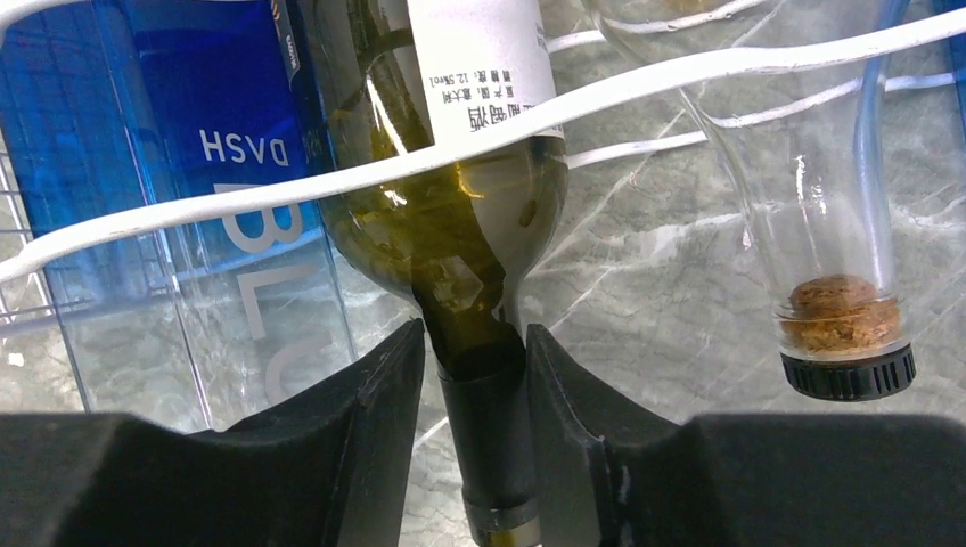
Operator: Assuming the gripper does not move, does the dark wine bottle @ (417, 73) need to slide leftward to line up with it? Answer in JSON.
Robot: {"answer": false}
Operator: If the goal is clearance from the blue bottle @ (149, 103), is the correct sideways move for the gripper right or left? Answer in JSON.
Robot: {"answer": "right"}
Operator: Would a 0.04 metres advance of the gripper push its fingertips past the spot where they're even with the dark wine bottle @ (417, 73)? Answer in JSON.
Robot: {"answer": true}
